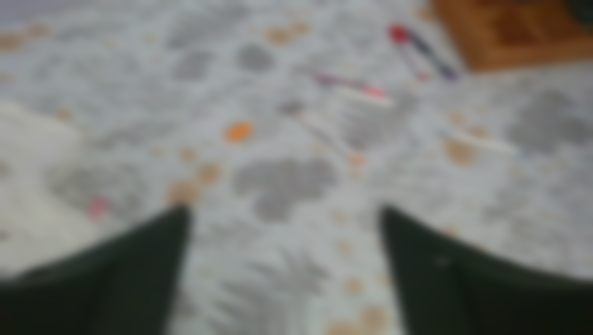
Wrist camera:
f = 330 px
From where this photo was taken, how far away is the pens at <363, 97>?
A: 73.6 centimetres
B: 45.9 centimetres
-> B
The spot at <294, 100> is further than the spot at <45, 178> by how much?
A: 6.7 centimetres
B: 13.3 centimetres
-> B
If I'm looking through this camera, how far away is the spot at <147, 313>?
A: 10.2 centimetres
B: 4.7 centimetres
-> A
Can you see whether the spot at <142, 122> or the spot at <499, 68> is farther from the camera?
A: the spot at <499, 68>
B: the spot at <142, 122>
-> A
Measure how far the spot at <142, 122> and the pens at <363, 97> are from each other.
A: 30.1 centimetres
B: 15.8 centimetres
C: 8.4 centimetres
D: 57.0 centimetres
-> A
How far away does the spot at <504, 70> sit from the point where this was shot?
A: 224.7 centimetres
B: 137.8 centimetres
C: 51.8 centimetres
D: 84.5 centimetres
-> C
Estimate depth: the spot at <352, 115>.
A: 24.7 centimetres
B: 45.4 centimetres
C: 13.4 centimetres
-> B
